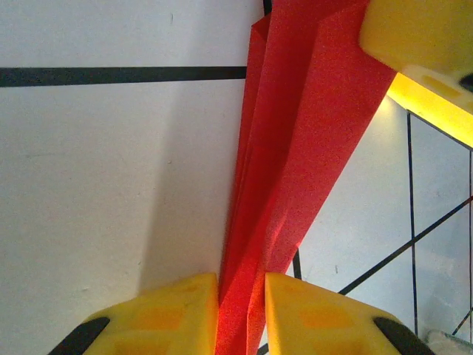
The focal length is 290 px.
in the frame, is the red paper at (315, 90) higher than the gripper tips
yes
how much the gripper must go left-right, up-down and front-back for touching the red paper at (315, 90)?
right by 23 mm / up by 57 mm / forward by 21 mm
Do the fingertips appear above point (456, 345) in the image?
yes
